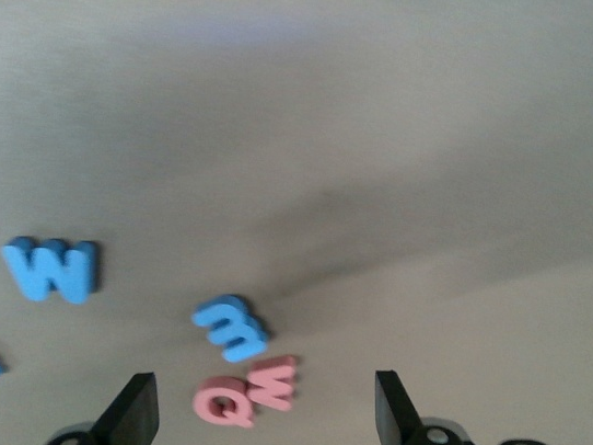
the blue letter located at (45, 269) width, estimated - 39 millimetres
